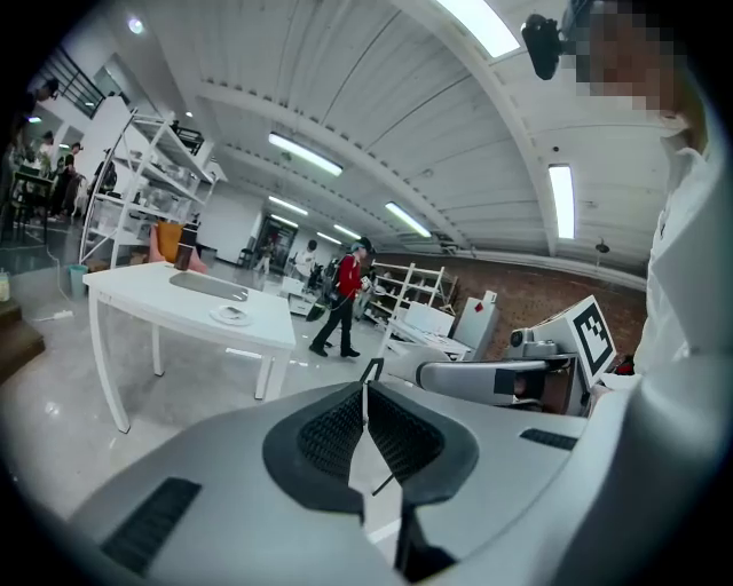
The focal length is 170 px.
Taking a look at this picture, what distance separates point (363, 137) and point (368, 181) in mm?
1047

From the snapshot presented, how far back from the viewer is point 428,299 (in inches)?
158.65

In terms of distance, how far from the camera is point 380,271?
567.6cm

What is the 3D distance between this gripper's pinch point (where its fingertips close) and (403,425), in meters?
0.043

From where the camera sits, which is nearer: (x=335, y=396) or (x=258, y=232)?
(x=335, y=396)

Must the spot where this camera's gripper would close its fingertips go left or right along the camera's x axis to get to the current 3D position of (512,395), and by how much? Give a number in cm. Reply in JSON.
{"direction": "right", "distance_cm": 9.9}

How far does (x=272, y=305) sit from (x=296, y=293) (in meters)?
2.497

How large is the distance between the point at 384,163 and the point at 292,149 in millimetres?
1416

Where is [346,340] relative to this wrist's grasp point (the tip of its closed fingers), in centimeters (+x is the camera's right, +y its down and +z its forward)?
(-25.1, 55.5, 208.7)

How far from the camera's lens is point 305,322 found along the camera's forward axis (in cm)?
303.4

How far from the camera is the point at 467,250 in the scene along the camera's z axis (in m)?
3.657

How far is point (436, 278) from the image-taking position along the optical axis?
3952mm

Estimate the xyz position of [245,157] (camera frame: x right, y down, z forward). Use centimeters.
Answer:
(-271.5, -311.4, 284.8)

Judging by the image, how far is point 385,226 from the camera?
4710 millimetres

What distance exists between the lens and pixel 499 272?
10.037ft

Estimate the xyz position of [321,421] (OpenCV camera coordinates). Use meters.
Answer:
(-0.019, 0.056, 0.064)

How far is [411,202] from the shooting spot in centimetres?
286.7

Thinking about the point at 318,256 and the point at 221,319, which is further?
the point at 318,256

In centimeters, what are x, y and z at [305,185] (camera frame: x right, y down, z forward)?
(-145.8, -263.6, 369.5)

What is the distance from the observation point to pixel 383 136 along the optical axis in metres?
1.833

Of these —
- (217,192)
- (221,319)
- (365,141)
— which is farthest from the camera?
(217,192)

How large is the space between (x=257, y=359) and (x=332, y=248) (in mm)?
4826

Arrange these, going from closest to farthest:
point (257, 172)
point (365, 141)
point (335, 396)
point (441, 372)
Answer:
point (335, 396), point (441, 372), point (365, 141), point (257, 172)

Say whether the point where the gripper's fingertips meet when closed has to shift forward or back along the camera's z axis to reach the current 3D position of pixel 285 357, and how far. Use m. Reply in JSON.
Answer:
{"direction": "forward", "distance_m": 0.441}

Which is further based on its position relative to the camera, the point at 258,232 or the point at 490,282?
the point at 258,232

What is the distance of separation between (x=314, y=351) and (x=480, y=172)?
3.209 meters

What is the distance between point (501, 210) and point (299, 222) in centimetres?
555.1
